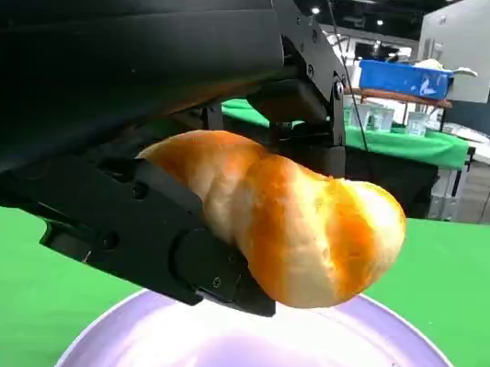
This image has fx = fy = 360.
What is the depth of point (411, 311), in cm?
28.4
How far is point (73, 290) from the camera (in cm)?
25.6
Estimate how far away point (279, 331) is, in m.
0.234
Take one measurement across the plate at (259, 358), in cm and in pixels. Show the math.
Actual size ≈ 18.8 cm
Edges: (73, 342), (430, 342)
Size in pixels = 430 − 73 = 357 px
